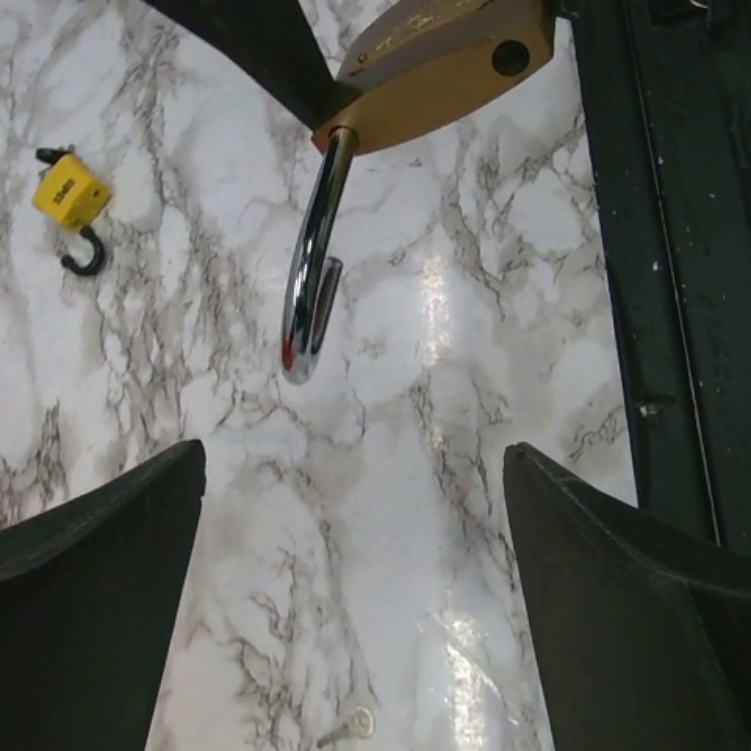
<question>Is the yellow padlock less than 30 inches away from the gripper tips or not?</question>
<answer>yes</answer>
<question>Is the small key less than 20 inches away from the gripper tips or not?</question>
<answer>yes</answer>
